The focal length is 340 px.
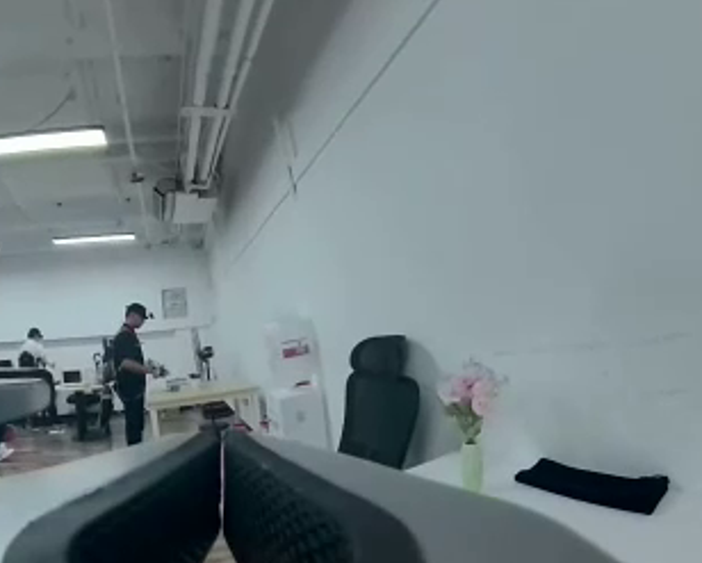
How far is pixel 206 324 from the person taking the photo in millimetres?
4931

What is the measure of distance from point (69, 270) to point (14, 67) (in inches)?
131.59

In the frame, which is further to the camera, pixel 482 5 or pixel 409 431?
pixel 409 431

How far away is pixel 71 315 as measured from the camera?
401.1cm

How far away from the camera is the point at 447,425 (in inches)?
49.01

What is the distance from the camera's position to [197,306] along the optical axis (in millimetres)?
4861

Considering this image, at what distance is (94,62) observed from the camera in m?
2.057

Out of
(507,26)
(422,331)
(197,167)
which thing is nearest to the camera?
(507,26)

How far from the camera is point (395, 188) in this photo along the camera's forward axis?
4.535 ft

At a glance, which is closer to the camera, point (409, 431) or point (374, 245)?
point (409, 431)

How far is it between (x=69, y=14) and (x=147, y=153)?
74.43 inches

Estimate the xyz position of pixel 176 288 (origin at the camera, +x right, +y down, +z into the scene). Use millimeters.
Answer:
(-2607, 120, 4757)

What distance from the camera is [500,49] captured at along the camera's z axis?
869 millimetres

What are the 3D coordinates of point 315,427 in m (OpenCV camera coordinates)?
(-0.180, 0.892, 2.050)

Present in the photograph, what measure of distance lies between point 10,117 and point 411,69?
368.8 centimetres

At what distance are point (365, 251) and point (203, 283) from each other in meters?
4.025

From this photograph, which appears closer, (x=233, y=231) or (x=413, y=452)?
(x=413, y=452)

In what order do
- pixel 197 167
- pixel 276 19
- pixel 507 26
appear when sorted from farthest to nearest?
pixel 197 167
pixel 276 19
pixel 507 26

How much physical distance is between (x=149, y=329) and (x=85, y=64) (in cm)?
378.5

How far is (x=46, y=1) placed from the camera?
53.53 inches

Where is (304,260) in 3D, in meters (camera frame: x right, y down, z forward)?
(-0.293, -0.132, 2.219)

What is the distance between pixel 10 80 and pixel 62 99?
0.537 metres

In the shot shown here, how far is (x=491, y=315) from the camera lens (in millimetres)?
1067
